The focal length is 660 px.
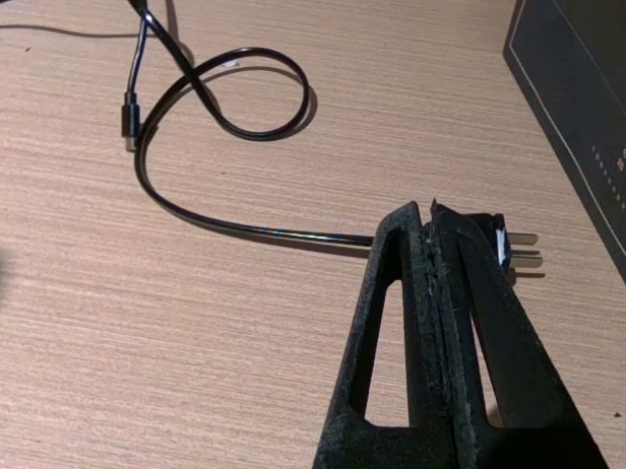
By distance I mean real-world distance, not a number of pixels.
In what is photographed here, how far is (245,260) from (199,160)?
0.07m

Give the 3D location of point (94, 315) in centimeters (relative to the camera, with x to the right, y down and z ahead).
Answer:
(-8.7, 3.3, 27.1)

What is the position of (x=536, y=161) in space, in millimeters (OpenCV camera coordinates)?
(117, -38, 334)

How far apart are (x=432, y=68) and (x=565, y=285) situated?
162 mm

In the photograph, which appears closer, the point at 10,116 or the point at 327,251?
the point at 327,251

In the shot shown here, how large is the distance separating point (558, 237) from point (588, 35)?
0.312 ft

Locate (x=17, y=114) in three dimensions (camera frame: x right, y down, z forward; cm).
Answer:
(-15.1, -6.2, 35.2)

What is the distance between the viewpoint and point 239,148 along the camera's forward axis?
0.34m

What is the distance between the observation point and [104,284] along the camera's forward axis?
0.28 m

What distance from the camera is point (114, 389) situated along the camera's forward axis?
0.817ft

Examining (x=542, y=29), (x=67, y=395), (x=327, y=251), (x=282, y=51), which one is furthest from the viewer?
(x=282, y=51)

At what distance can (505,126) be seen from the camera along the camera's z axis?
0.35m

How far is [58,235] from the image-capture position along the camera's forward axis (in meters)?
0.30

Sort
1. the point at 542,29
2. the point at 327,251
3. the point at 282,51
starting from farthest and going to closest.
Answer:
the point at 282,51, the point at 542,29, the point at 327,251

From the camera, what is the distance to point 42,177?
0.32 meters

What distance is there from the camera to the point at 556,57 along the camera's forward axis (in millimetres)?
328

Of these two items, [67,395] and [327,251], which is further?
[327,251]

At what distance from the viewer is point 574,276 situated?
28.6cm

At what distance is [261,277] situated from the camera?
284 mm

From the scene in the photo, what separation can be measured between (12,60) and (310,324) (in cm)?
24.1

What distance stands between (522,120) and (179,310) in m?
0.21

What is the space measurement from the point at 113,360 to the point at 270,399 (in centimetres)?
6.3
